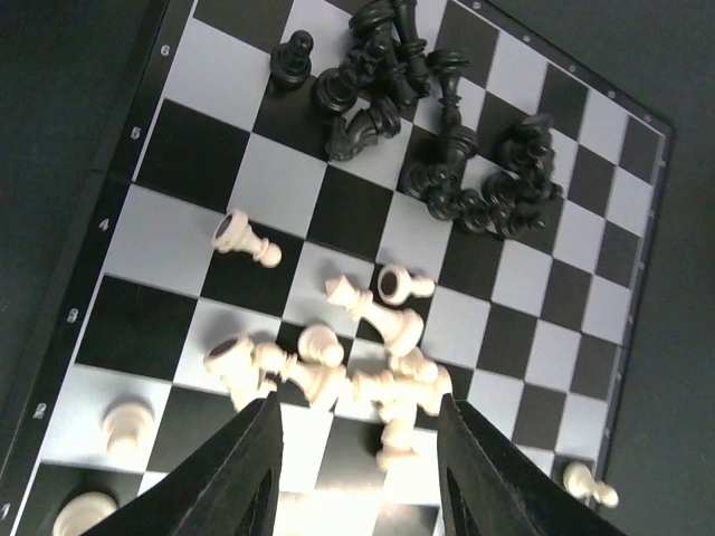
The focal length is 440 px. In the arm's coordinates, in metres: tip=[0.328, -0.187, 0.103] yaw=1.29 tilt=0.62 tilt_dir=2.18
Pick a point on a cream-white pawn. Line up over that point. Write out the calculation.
Cream-white pawn: pixel (400, 328)
Spot straight below the gripper: (284, 364)
Offset right in the image ~ 0.044 m
Offset up in the image ~ 0.012 m
Image right, in the arm's axes = (cos(yaw), sin(yaw)) = (cos(1.29), sin(1.29)) = (0.277, 0.961)
Image up, in the arm's axes = (-sin(yaw), cos(yaw)) = (-0.961, 0.277)
Move = offset right * image right + offset up * image up = 0.044 * (0.277, 0.961) + 0.012 * (-0.961, 0.277) = (0.001, 0.046) m
New position = tip + move = (0.328, -0.187) + (0.001, 0.046) = (0.329, -0.141) m
Distance to move = sqrt(0.001**2 + 0.046**2) = 0.046 m
Lined up before the move (within 0.02 m)? 0.046 >= 0.02, so no
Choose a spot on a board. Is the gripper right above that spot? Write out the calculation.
Board: pixel (530, 315)
Spot straight below the gripper: (284, 364)
Offset right in the image ~ 0.125 m
Offset up in the image ~ 0.013 m
Image right, in the arm's axes = (cos(yaw), sin(yaw)) = (cos(1.29), sin(1.29)) = (0.277, 0.961)
Image up, in the arm's axes = (-sin(yaw), cos(yaw)) = (-0.961, 0.277)
Move = offset right * image right + offset up * image up = 0.125 * (0.277, 0.961) + 0.013 * (-0.961, 0.277) = (0.022, 0.124) m
New position = tip + move = (0.328, -0.187) + (0.022, 0.124) = (0.350, -0.063) m
Distance to move = sqrt(0.022**2 + 0.124**2) = 0.126 m
Lined up (within 0.02 m)? 0.126 >= 0.02, so no
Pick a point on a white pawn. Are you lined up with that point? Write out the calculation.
White pawn: pixel (235, 235)
Spot straight below the gripper: (284, 364)
Offset right in the image ~ -0.018 m
Offset up in the image ~ 0.046 m
Image right, in the arm's axes = (cos(yaw), sin(yaw)) = (cos(1.29), sin(1.29)) = (0.277, 0.961)
Image up, in the arm's axes = (-sin(yaw), cos(yaw)) = (-0.961, 0.277)
Move = offset right * image right + offset up * image up = -0.018 * (0.277, 0.961) + 0.046 * (-0.961, 0.277) = (-0.049, -0.005) m
New position = tip + move = (0.328, -0.187) + (-0.049, -0.005) = (0.279, -0.192) m
Distance to move = sqrt((-0.049)**2 + (-0.005)**2) = 0.049 m
Lined up (within 0.02 m)? 0.049 >= 0.02, so no
